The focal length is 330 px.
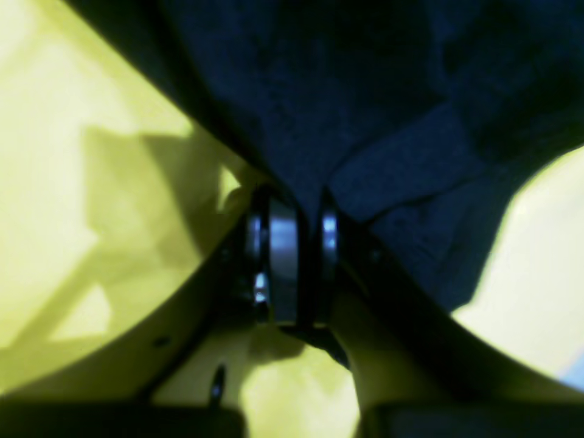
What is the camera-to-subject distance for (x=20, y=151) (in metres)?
0.09

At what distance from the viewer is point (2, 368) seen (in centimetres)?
10.7

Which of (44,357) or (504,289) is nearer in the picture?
(44,357)

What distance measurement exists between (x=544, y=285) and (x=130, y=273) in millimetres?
245

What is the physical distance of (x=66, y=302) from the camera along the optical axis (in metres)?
0.11

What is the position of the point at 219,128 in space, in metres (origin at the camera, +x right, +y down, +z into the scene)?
(-0.021, -0.026, 0.096)

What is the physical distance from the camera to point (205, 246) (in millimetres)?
117

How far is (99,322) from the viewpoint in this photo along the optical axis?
0.373 feet

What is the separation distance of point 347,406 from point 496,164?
150 millimetres

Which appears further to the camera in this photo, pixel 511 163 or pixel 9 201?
pixel 511 163

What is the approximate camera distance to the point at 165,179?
102mm

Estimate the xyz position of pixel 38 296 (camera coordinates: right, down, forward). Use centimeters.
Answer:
(-7.7, 2.4, 10.2)

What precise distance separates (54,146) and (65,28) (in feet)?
0.10

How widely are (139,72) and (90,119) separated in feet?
0.06

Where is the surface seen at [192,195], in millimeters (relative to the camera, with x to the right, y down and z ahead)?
(-32, -8, 108)

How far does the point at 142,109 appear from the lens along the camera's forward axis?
0.300 ft

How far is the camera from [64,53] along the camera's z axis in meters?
0.08

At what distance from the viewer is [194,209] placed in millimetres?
110

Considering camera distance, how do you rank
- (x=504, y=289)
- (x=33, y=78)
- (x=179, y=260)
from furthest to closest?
(x=504, y=289), (x=179, y=260), (x=33, y=78)

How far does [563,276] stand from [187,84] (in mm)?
261

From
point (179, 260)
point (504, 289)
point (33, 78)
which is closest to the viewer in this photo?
point (33, 78)

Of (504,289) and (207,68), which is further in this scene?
(504,289)
